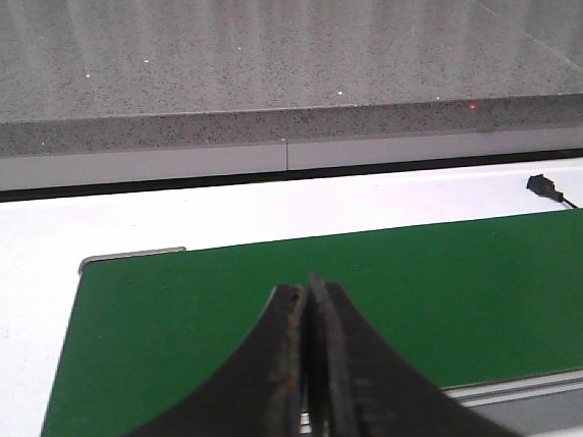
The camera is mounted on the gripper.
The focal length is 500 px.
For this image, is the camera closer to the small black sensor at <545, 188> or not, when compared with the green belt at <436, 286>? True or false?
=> false
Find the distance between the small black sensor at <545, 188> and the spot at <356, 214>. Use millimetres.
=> 225
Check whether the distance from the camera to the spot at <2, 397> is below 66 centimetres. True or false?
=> true
